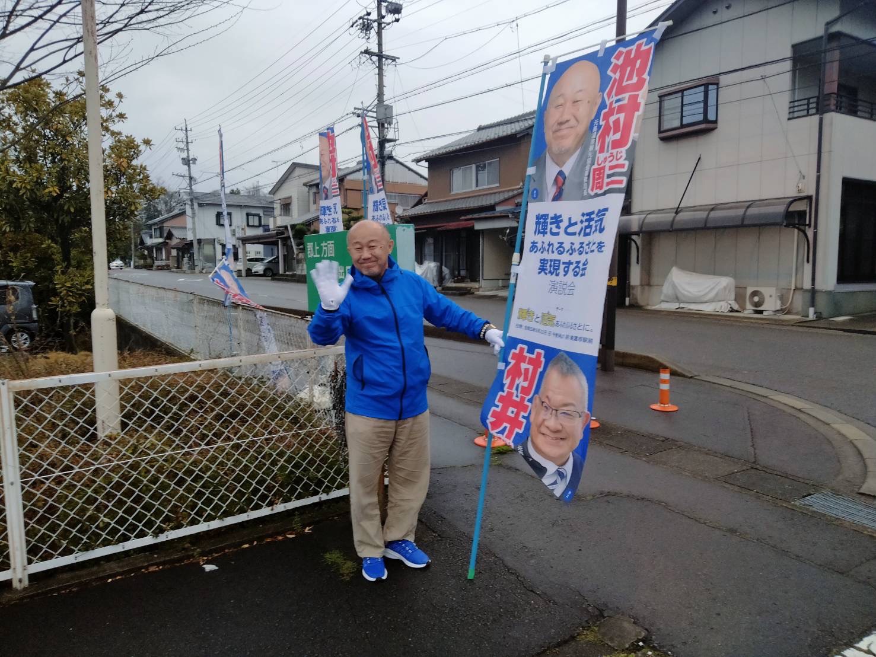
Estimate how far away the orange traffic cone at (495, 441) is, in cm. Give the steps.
Edge pixels: (473, 440), (506, 442)
Actual size ~ 30.3 cm
Apparent size = sqrt((506 - 473)**2 + (442 - 440)**2) = 33 px
Focal length ~ 590 px
Depth = focal length * actual size / apparent size = 590 * 30.3 / 33 = 541.7 cm
